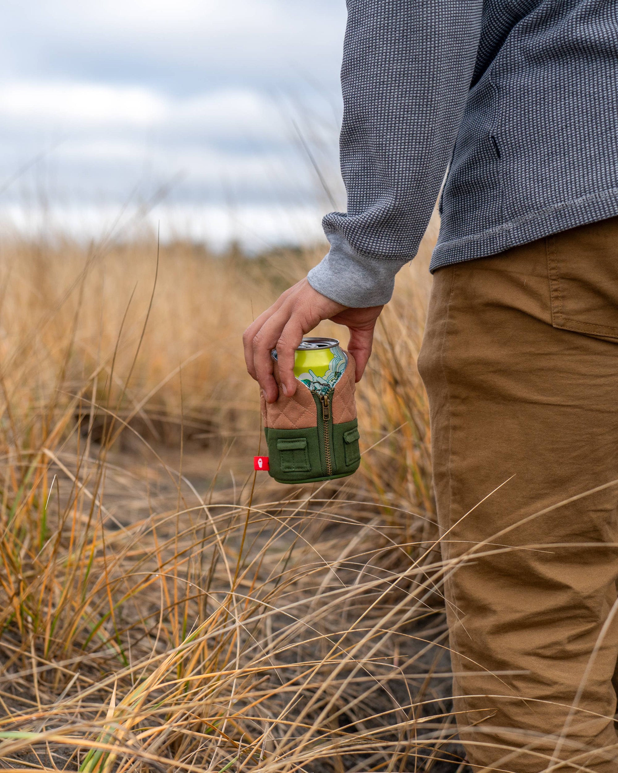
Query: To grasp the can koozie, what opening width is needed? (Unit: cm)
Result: roughly 8.7 cm
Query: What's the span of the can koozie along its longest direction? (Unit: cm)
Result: roughly 12.8 cm
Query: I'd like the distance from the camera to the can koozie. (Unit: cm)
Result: roughly 89.2 cm
